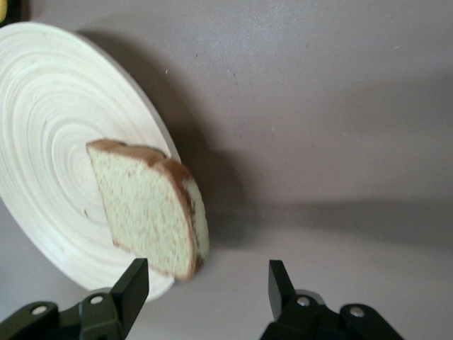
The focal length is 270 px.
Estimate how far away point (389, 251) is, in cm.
20.2
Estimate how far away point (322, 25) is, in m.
0.170
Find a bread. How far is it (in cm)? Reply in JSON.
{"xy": [148, 209], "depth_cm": 21.6}
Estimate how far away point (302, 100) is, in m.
0.191
